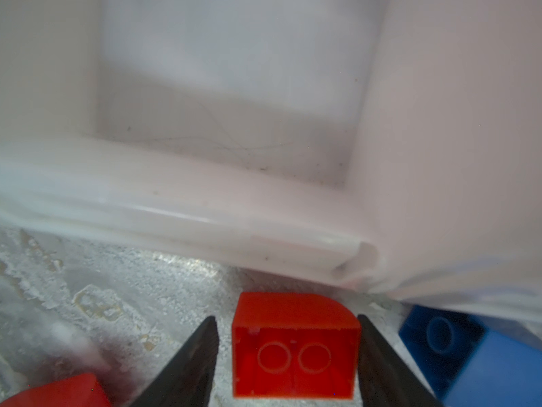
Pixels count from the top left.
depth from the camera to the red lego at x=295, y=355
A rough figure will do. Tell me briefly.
About 9 cm from the camera.
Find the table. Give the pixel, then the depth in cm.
x=98, y=282, 11 cm
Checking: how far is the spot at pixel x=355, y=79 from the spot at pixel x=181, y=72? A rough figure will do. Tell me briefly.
It's about 7 cm.
